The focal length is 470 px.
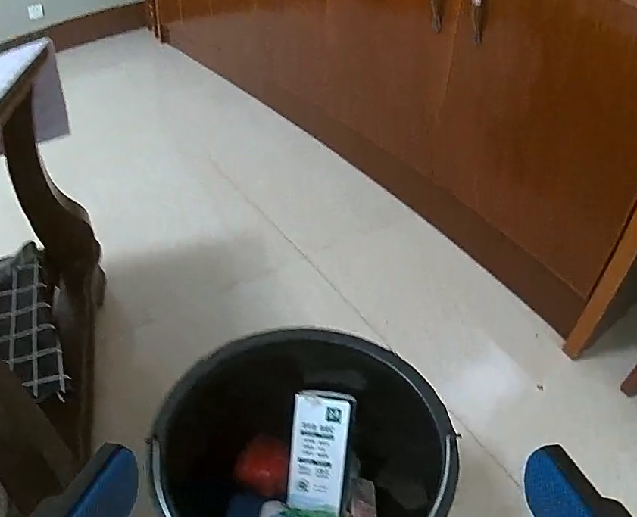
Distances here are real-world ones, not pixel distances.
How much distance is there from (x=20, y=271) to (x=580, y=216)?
868mm

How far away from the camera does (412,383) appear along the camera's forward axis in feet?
1.235

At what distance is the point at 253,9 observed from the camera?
4.015ft

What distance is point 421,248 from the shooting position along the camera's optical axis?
0.888 meters

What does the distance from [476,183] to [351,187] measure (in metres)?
0.333

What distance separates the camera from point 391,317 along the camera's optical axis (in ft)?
2.469

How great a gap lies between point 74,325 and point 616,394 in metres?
0.862

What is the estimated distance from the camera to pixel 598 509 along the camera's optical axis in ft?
0.229

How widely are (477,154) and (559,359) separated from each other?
373 millimetres

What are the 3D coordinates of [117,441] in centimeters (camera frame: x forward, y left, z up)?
(56.4, 28.1, -24.6)

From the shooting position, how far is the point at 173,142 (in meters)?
1.219

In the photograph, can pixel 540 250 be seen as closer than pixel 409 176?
Yes

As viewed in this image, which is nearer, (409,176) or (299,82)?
(409,176)

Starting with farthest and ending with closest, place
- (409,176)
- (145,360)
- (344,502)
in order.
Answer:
(409,176) > (145,360) > (344,502)

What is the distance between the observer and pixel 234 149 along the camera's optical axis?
1.182 meters

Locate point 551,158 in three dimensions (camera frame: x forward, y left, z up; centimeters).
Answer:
(62.2, -34.3, 15.7)

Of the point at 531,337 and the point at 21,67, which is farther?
the point at 531,337

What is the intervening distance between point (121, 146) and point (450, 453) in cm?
120.9

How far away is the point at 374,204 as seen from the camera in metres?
0.995

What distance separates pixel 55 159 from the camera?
1.187m

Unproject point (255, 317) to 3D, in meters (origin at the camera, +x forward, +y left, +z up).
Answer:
(0.746, 0.102, -0.095)

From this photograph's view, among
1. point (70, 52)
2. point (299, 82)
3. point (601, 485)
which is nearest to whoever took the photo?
point (601, 485)

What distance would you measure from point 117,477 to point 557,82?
680 mm
